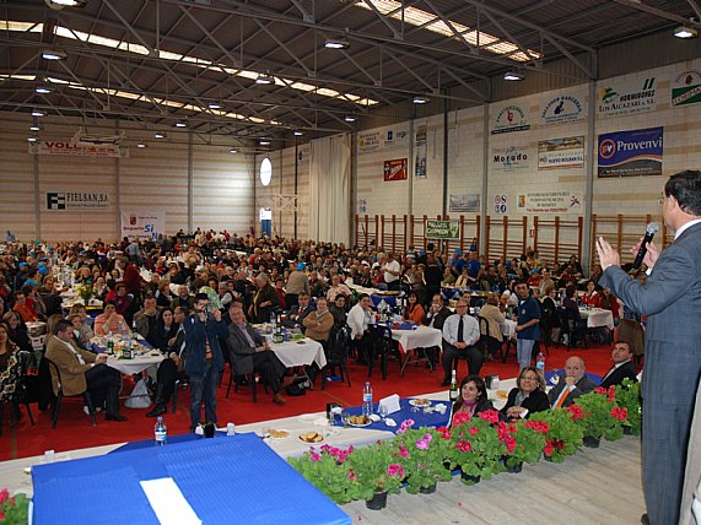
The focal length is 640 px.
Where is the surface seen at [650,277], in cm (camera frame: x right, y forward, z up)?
(108, 230, -6)

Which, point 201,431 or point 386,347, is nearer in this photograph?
point 201,431

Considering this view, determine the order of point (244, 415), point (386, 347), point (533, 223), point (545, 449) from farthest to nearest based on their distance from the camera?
point (533, 223) → point (386, 347) → point (244, 415) → point (545, 449)

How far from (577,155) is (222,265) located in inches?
366

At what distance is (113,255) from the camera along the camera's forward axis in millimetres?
19615

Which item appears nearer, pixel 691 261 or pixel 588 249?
pixel 691 261

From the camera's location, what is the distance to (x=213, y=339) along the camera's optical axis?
6.79 m

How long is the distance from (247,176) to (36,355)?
86.3 feet

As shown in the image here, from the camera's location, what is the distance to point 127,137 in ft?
99.2

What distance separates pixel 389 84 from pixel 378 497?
18724 millimetres

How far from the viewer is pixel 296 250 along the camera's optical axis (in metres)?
22.6

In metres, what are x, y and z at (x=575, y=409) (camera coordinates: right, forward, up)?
(1.59, 4.52, -1.04)

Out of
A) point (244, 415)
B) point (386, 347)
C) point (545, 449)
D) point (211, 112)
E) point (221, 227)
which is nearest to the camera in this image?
point (545, 449)

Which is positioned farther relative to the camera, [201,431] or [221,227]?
[221,227]

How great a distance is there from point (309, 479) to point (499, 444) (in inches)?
49.9

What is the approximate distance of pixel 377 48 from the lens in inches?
656

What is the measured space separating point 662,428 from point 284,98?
2263cm

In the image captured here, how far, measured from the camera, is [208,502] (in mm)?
1690

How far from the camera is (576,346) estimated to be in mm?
11356

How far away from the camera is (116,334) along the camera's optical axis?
28.9 ft

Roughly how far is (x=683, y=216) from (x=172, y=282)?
40.5ft

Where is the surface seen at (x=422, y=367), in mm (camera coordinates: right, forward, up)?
(1126, 9934, -1632)

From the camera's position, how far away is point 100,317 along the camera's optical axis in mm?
9128
